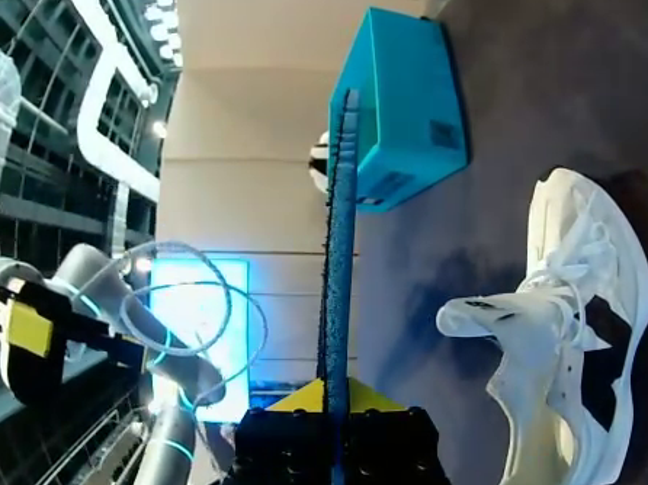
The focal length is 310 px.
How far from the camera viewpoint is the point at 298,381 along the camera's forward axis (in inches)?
78.86

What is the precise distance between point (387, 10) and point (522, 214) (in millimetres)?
414

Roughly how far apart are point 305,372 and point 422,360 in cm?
168.3

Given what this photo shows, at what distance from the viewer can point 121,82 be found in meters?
4.050

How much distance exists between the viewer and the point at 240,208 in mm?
1988

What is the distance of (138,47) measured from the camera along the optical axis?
13.156ft

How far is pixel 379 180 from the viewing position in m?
0.509

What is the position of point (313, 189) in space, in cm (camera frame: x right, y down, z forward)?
(-7.5, -36.4, 207.7)

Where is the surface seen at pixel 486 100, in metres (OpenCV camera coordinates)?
(0.219, -0.201, 0.349)

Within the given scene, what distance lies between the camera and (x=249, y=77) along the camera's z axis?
2.057 metres

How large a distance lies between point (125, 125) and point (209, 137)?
4.200 metres

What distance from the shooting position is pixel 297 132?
6.816ft

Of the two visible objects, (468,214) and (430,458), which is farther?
(468,214)

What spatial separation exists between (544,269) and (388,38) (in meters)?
0.421

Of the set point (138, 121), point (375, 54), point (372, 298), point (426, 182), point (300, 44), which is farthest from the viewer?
point (138, 121)

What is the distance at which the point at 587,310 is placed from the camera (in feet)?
0.480

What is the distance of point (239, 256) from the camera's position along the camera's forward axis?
1956mm

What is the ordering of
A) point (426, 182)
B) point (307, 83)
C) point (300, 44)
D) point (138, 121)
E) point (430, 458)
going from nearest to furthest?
point (430, 458)
point (426, 182)
point (300, 44)
point (307, 83)
point (138, 121)

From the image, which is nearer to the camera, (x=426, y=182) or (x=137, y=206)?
(x=426, y=182)

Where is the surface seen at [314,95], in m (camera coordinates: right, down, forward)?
(-0.079, -1.114, 2.121)

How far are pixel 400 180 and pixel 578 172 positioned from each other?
12.22 inches

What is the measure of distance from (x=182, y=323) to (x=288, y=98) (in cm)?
171.4

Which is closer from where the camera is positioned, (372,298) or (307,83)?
(372,298)
